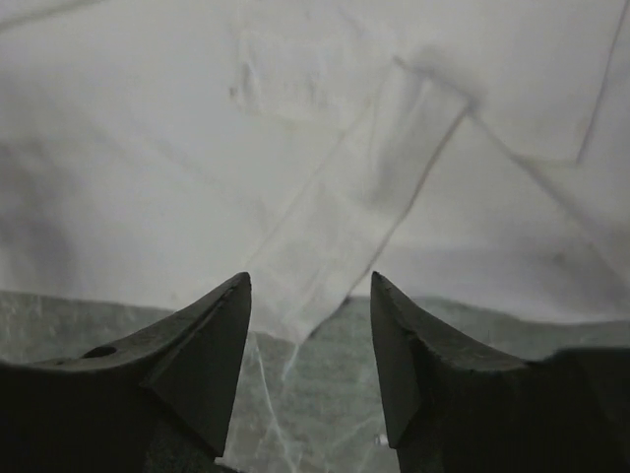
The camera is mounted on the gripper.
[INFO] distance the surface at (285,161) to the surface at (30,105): 24.7 centimeters
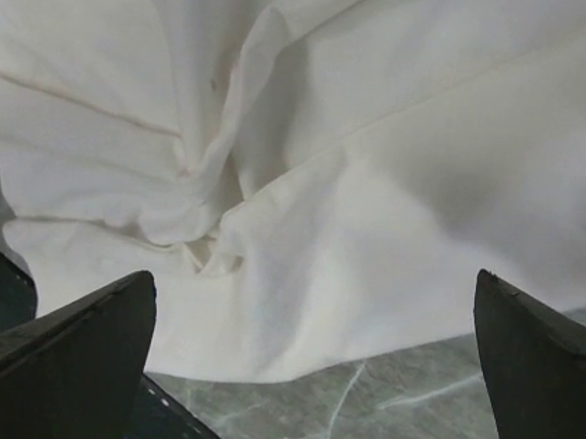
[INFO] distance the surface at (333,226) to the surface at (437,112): 6.7 centimeters
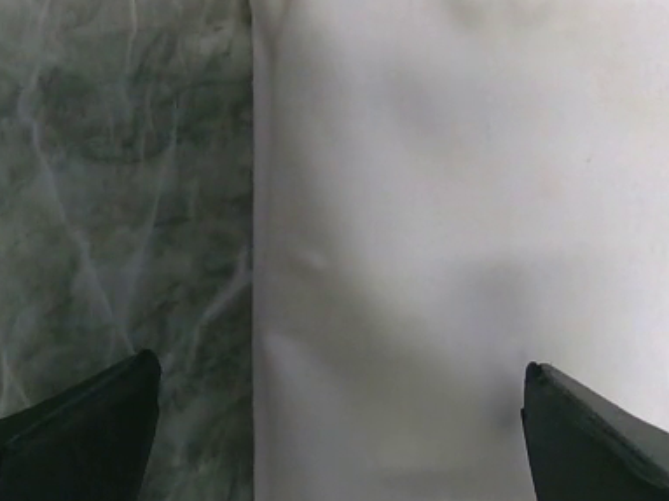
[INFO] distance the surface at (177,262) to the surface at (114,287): 1.4 centimeters
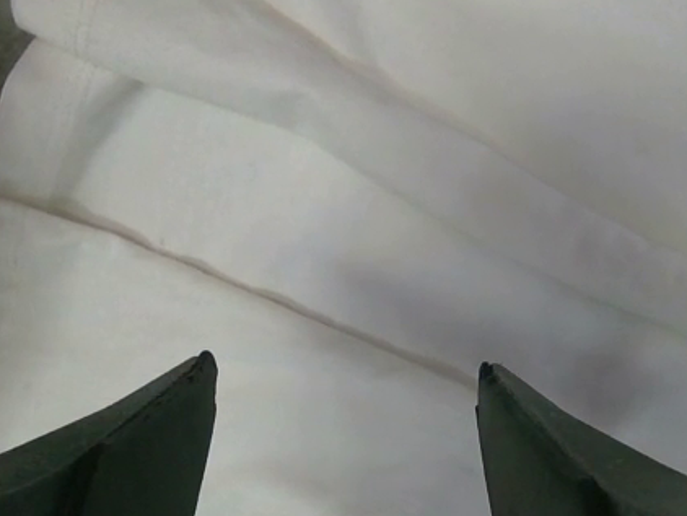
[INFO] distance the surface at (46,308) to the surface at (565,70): 19.0 centimeters
